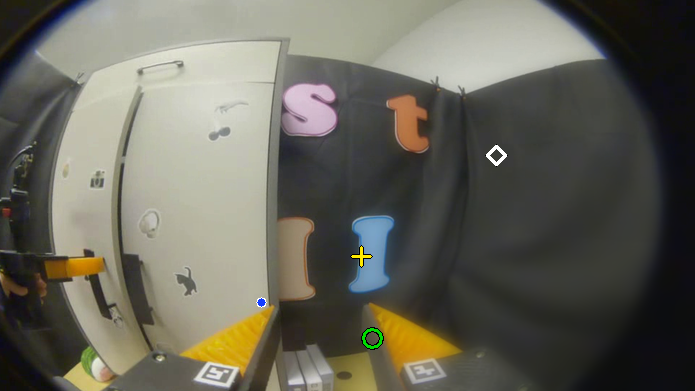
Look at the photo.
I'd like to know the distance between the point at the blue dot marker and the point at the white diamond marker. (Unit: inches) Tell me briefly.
38.0 inches or so.

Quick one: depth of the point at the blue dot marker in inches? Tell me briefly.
The camera is 13.3 inches from the point at the blue dot marker.

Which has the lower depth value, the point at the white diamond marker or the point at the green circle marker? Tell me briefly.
The point at the green circle marker is closest.

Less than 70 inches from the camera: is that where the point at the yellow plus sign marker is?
Yes.

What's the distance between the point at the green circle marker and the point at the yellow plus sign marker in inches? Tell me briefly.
About 27.1 inches, straight-line.

